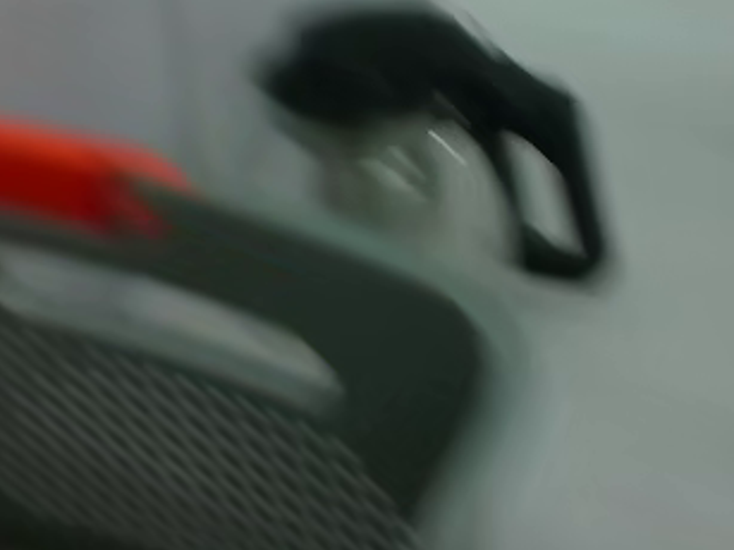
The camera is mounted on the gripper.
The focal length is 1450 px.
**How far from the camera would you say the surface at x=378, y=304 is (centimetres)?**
Maybe 35.0 centimetres.

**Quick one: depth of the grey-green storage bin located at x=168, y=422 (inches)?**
16.9 inches from the camera.

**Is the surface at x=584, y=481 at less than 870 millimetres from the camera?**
yes

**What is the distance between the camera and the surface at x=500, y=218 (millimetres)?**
That's 569 millimetres.

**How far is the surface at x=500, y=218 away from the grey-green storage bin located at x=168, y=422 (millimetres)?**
That's roughly 189 millimetres.

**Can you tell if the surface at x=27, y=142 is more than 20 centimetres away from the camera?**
yes

